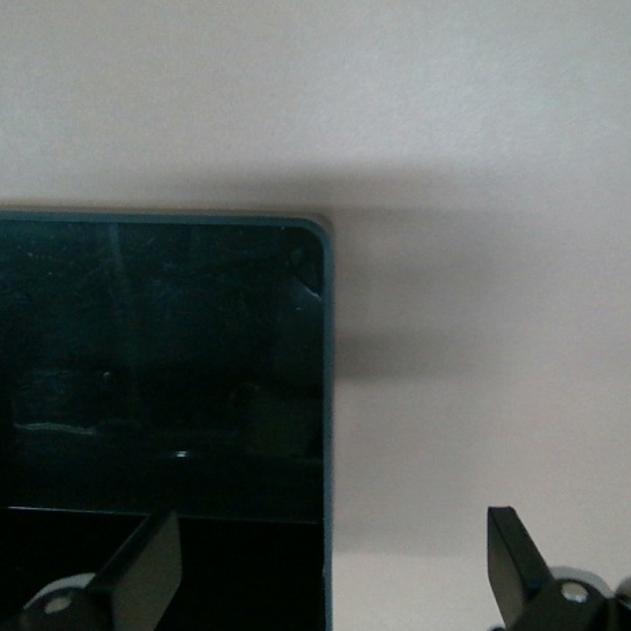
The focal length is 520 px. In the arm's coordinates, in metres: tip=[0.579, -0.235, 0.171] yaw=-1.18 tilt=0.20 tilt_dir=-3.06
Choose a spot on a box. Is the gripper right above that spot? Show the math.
Box: at (131, 368)
Going straight down, the gripper lands at: (365, 333)
Offset right in the picture ≈ -0.159 m
Offset up in the picture ≈ -0.026 m
Picture right, in the arm's axes = (cos(yaw), sin(yaw)) = (cos(-1.18), sin(-1.18)) = (0.381, -0.925)
Picture up, in the arm's axes = (-sin(yaw), cos(yaw)) = (0.925, 0.381)
Move = offset right × picture right + offset up × picture up = -0.159 × (0.381, -0.925) + (-0.026) × (0.925, 0.381) = (-0.085, 0.137) m
New position = tip + move = (0.579, -0.235) + (-0.085, 0.137) = (0.494, -0.098) m
Distance to move = √((-0.085)² + 0.137²) = 0.161 m
Lined up (within 0.02 m)? 0.161 ≥ 0.02, so no
